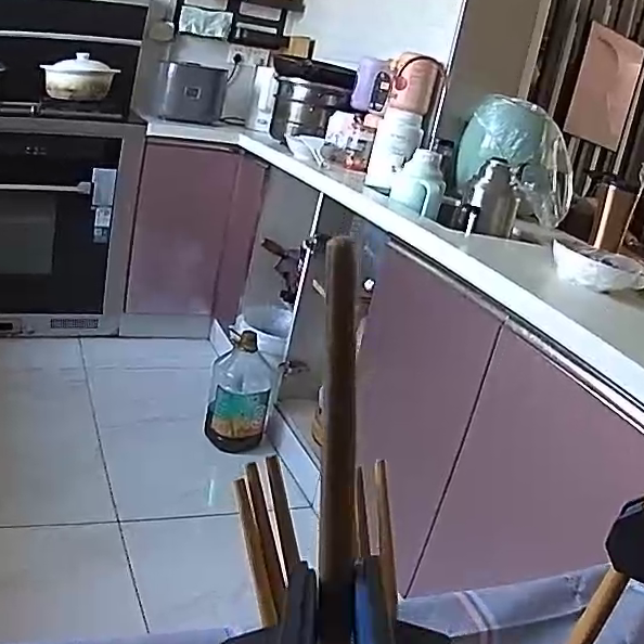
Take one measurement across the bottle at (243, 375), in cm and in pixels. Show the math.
Physical size ≈ 34.9 cm
Edges: (232, 452), (251, 330)
Apparent size = √((251 − 232)² + (452 − 330)²) = 123 px
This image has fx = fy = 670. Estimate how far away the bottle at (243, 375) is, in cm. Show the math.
Depth = focal length × physical size ÷ apparent size = 670 × 34.9 ÷ 123 = 190.1 cm
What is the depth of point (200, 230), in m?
2.264
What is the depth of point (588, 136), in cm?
335.9
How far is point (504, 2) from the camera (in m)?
1.562
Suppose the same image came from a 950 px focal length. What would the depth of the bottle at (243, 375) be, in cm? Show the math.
Depth = focal length × physical size ÷ apparent size = 950 × 34.9 ÷ 123 = 269.6 cm
